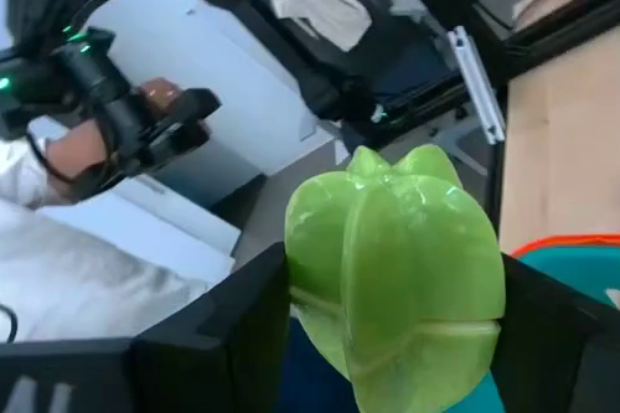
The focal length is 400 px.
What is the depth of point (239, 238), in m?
3.665
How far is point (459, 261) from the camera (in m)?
0.082
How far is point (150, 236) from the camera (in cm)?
287.7
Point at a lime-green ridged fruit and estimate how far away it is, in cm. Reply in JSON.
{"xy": [394, 256], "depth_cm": 8.1}
